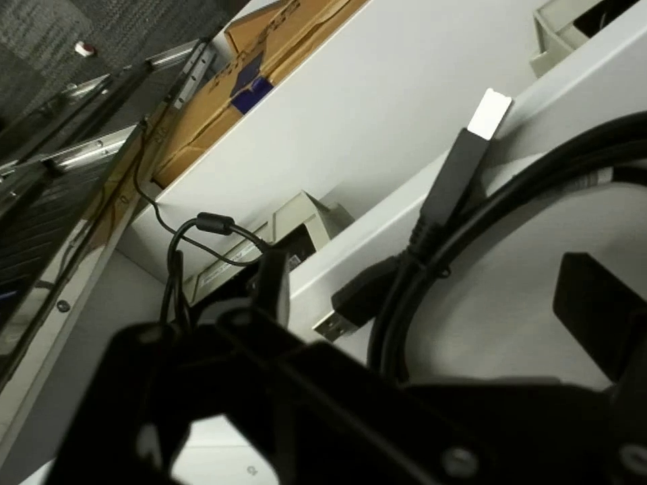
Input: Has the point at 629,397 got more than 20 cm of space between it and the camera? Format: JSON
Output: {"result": false}
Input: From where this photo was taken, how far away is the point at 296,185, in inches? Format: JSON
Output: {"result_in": 19.6}
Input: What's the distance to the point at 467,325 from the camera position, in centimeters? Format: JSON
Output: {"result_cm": 20.4}
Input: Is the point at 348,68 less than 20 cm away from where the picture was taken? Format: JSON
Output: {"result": false}
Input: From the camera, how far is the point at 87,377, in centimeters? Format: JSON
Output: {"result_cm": 39.7}
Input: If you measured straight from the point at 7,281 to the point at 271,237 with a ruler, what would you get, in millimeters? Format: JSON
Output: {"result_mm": 234}
